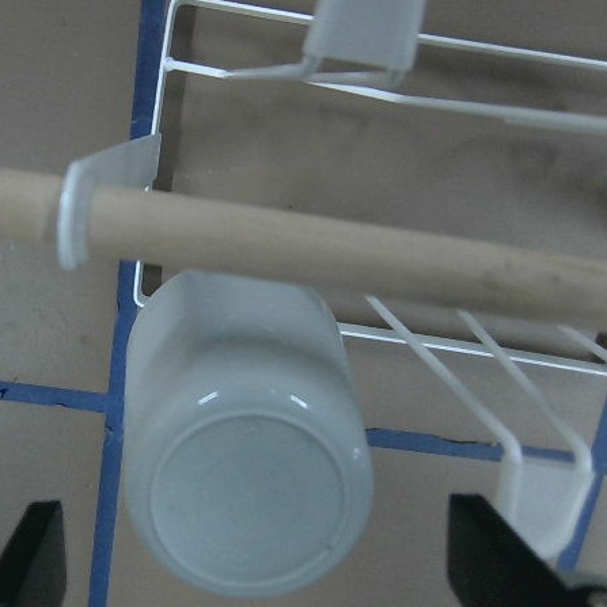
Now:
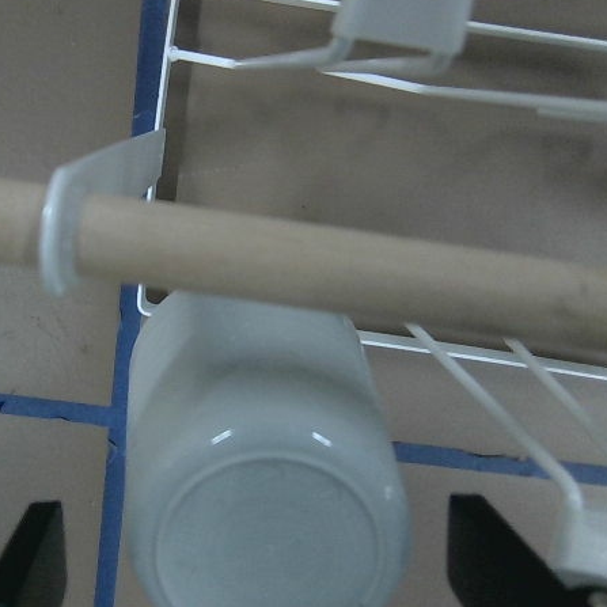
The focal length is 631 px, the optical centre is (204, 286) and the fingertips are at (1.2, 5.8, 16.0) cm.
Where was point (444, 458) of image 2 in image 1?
[420, 443]
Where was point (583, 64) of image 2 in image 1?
[548, 77]
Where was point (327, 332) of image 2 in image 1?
[304, 311]
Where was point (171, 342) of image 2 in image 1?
[165, 322]
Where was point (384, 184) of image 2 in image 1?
[365, 185]
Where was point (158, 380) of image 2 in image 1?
[153, 355]
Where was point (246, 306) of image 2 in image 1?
[230, 286]
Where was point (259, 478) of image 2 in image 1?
[241, 433]
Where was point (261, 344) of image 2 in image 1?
[245, 322]
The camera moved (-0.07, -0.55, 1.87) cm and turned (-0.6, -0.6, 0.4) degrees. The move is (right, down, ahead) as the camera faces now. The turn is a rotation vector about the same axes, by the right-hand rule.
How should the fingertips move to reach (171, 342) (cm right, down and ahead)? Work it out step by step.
Match in image 1: (165, 322)
Lens distortion: small
With the camera's turn undone = (165, 322) rotated by (0.6, 0.6, -0.4) degrees = (172, 316)
Shift in y = 316 - 342 = -26 px
Pixels from centre = 316 - 286 = 30 px
Depth = (focal length * move down - pixels from centre * move ahead) / shift = (631 * (-0.55) - 30 * 1.87) / (-26) = (-347.05 - 56.1) / (-26) = -403.15 / (-26) = 15.5 cm
Right of the camera = (x - centre x) * depth / focal length = (171 - 204) * 15.5 / 631 = -0.8 cm
Down from the camera = (y - centre y) * depth / focal length = (342 - 286) * 15.5 / 631 = 1.4 cm
Offset = (right, down, depth) - fingertips = (-0.8, 1.4, 15.5) - (1.2, 5.8, 16.0) = (-2.0, -4.4, -0.5) cm
Between the fingers? no
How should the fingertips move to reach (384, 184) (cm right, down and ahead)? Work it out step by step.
Match in image 1: (365, 185)
Lens distortion: small, but the parallax is too slight for a reliable depth
Depth by eye: about 26.2 cm
Right of the camera = (x - centre x) * depth / focal length = (384 - 204) * 26.2 / 631 = 7.5 cm
Down from the camera = (y - centre y) * depth / focal length = (184 - 286) * 26.2 / 631 = -4.2 cm
Offset = (right, down, depth) - fingertips = (7.5, -4.2, 26.2) - (1.2, 5.8, 16.0) = (6.3, -10.0, 10.2) cm
Between the fingers? no
